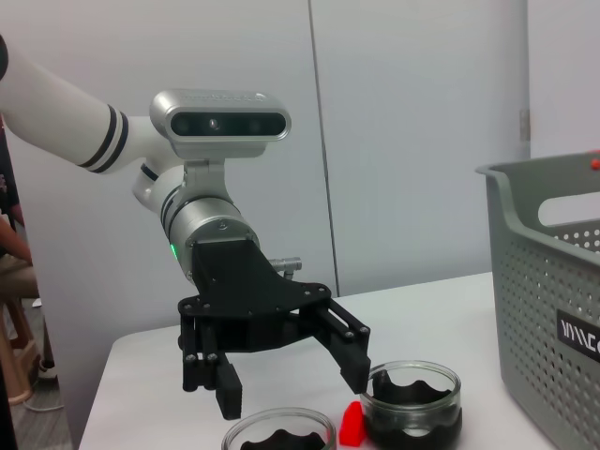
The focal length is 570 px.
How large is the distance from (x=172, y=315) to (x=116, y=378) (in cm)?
19.0

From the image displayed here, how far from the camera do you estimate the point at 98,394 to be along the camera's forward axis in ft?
1.956

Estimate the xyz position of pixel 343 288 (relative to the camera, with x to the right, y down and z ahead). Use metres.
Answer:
(0.058, 0.093, 0.860)

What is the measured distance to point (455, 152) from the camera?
820 millimetres

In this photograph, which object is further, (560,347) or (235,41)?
(235,41)

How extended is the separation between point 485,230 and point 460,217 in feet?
0.138

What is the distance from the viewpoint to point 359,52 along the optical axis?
775 millimetres

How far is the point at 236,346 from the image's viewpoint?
13.62 inches

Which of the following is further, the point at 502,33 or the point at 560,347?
the point at 502,33

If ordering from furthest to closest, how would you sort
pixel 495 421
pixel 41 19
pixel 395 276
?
pixel 395 276 → pixel 41 19 → pixel 495 421

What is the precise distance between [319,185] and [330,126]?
8.5 cm

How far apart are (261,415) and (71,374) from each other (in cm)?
49.1

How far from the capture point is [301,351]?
0.638 m

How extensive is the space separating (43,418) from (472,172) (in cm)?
175.8

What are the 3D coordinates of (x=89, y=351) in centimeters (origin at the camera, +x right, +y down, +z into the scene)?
(-30.3, 17.5, 80.5)

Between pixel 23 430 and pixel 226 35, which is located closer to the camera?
pixel 226 35

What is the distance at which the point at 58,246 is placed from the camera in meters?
0.770

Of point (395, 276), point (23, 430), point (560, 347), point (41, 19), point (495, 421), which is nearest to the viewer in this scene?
point (560, 347)

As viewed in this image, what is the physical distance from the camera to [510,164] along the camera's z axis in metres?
0.497

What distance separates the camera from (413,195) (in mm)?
834

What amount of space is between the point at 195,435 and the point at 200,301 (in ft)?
0.662

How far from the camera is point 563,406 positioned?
38.5cm

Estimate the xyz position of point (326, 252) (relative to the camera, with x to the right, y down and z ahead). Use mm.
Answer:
(32, 38, 842)
